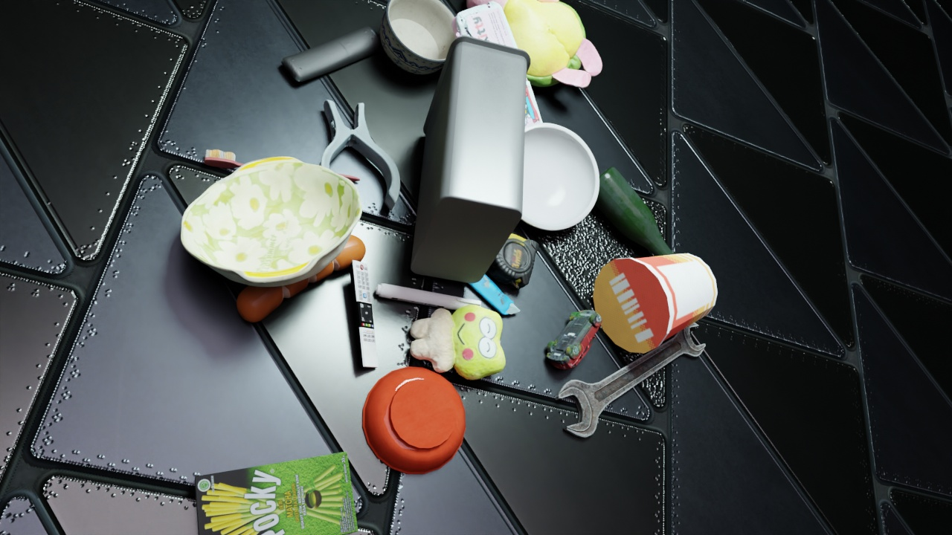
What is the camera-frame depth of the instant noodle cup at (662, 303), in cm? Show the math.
Edges: (592, 298), (716, 298)
Physical size across the view ≈ 16.5 cm
Size in the image = 716 - 592 = 124 px
Focal length ≈ 680 px
Depth = focal length · physical size / size in the image = 680 · 16.5 / 124 = 90.5 cm
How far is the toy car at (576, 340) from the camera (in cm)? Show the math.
Edges: (595, 311), (553, 366)
Physical size across the view ≈ 8.9 cm
Size in the image = √((595 - 553)² + (366 - 311)²) = 69 px
Depth = focal length · physical size / size in the image = 680 · 8.9 / 69 = 87.7 cm
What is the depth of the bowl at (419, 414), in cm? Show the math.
Edges: (413, 366), (413, 474)
Physical size across the view ≈ 12.1 cm
Size in the image = 474 - 366 = 108 px
Depth = focal length · physical size / size in the image = 680 · 12.1 / 108 = 76.2 cm
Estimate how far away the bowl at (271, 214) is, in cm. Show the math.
Edges: (180, 222), (357, 222)
Physical size across the view ≈ 19.4 cm
Size in the image = 357 - 180 = 177 px
Depth = focal length · physical size / size in the image = 680 · 19.4 / 177 = 74.5 cm
